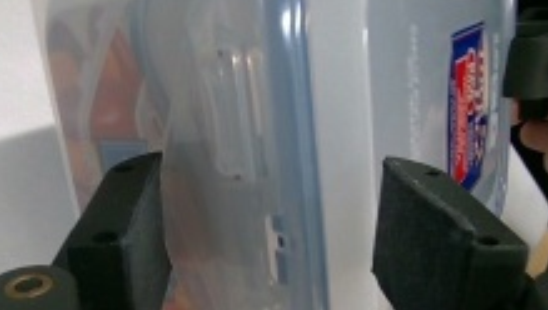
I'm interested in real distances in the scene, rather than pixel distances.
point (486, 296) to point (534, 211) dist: 43 cm
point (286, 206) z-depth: 10 cm
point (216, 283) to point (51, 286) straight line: 5 cm
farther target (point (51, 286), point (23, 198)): point (23, 198)
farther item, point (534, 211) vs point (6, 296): point (534, 211)
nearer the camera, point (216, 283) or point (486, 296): point (486, 296)
